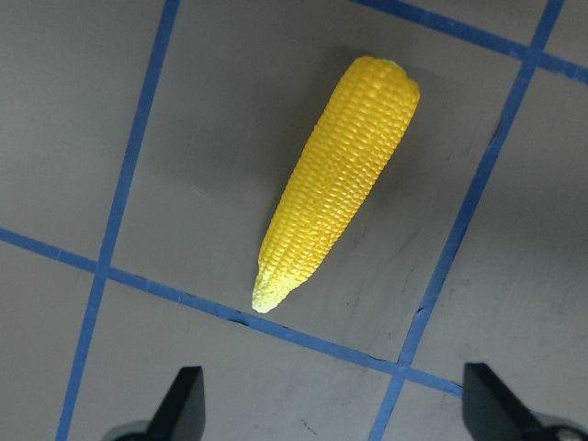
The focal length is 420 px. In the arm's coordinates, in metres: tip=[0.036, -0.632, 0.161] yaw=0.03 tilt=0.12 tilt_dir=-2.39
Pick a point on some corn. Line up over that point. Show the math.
Corn: pixel (358, 132)
Where the gripper would land: (331, 263)
Offset right in the image ≈ 0.015 m
Offset up in the image ≈ 0.092 m
Image right, in the arm's axes = (cos(yaw), sin(yaw)) = (cos(0.03), sin(0.03)) = (1.000, 0.030)
Image up, in the arm's axes = (-sin(yaw), cos(yaw)) = (-0.030, 1.000)
Move = offset right * image right + offset up * image up = 0.015 * (1.000, 0.030) + 0.092 * (-0.030, 1.000) = (0.012, 0.092) m
Target = tip + move = (0.036, -0.632) + (0.012, 0.092) = (0.048, -0.540) m
Distance to move = sqrt(0.012^2 + 0.092^2) = 0.093 m
Lined up before moving (within 0.02 m)? 0.093 >= 0.02, so no
